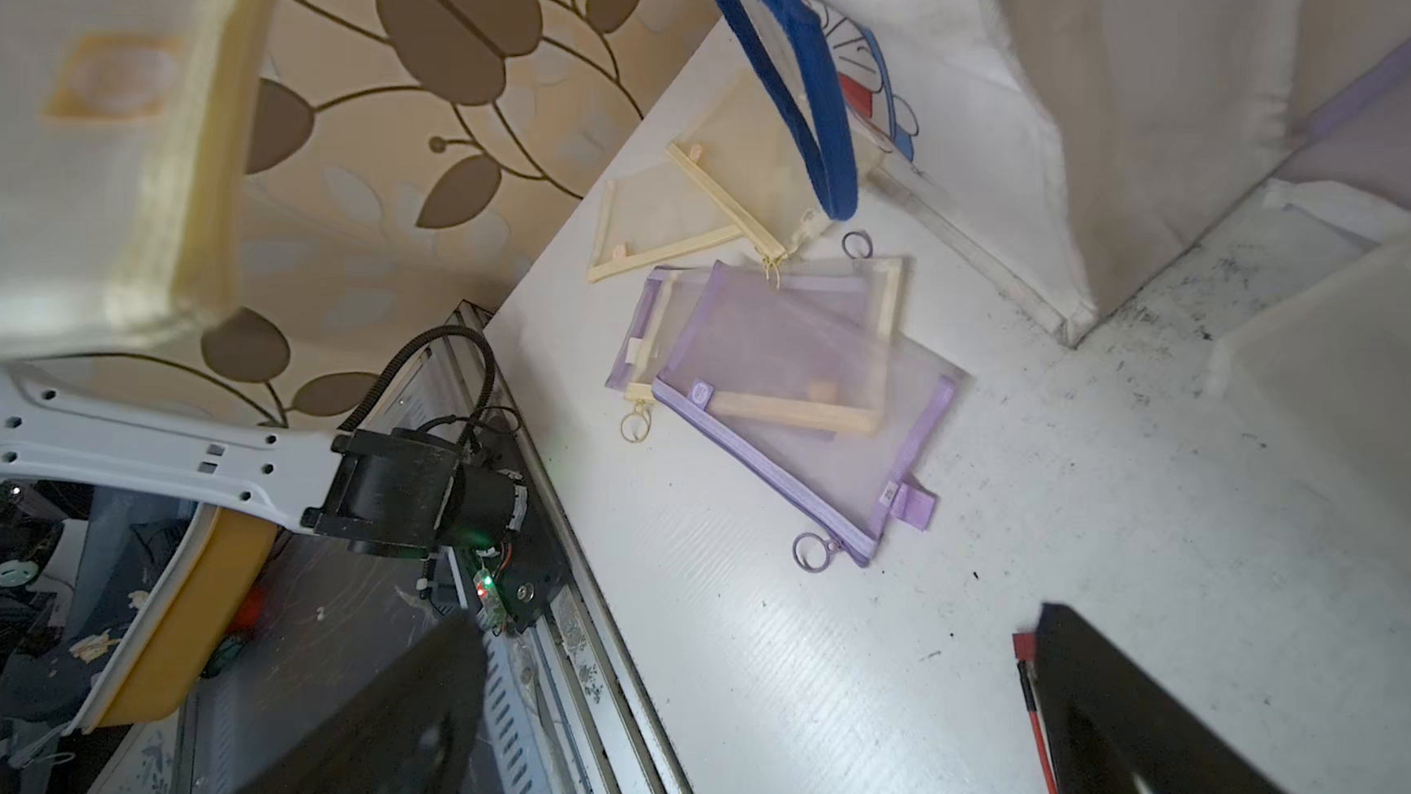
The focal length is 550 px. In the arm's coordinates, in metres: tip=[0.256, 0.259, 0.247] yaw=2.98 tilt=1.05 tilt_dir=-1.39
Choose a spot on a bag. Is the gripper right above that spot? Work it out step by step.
Bag: at (824, 404)
Where the gripper would land: (990, 651)
Error right in the picture ≈ -0.079 m
Error up in the picture ≈ 0.137 m
Picture right, in the arm's axes = (cos(yaw), sin(yaw)) = (cos(2.98), sin(2.98)) = (-0.987, 0.161)
Picture up, in the arm's axes = (-sin(yaw), cos(yaw)) = (-0.161, -0.987)
Move = error right · picture right + error up · picture up = -0.079 · (-0.987, 0.161) + 0.137 · (-0.161, -0.987) = (0.056, -0.148) m
Goal = tip + move = (0.256, 0.259) + (0.056, -0.148) = (0.312, 0.111) m
Length of the move = √(0.056² + (-0.148)²) = 0.158 m
Lined up (within 0.02 m)? 0.158 ≥ 0.02, so no
